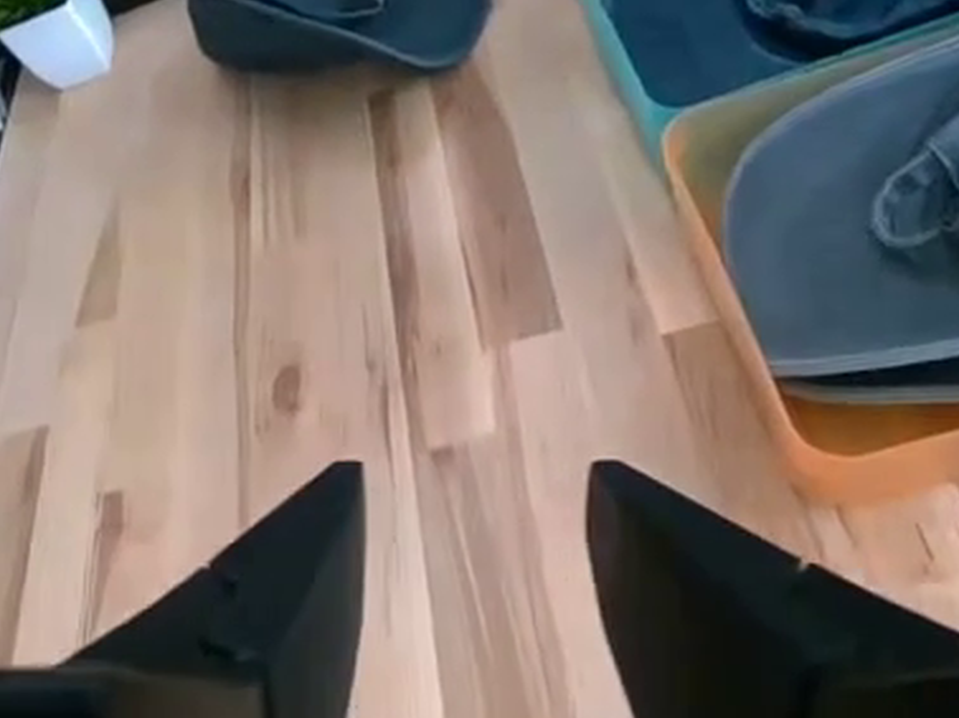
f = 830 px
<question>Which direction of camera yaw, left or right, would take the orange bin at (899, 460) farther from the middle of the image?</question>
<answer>Left.</answer>
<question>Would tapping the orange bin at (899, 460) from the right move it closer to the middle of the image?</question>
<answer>Yes.</answer>
